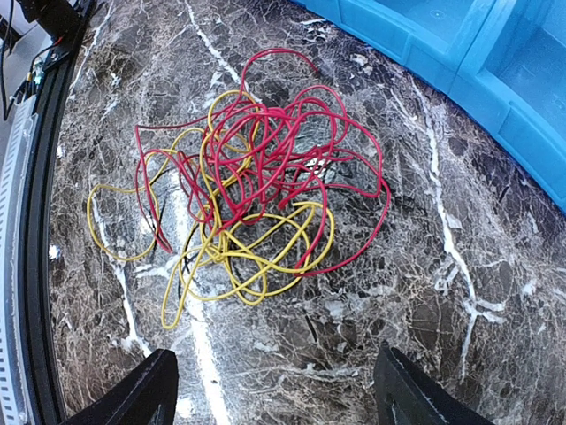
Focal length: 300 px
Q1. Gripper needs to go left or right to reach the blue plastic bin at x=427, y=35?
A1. right

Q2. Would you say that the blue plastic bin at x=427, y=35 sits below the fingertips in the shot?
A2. no

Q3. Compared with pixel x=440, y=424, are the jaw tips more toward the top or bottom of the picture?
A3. top

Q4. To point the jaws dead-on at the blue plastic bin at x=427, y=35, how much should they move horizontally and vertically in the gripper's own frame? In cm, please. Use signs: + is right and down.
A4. [10.2, -12.5]

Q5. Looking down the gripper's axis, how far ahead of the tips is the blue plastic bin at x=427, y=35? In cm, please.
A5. 13.5

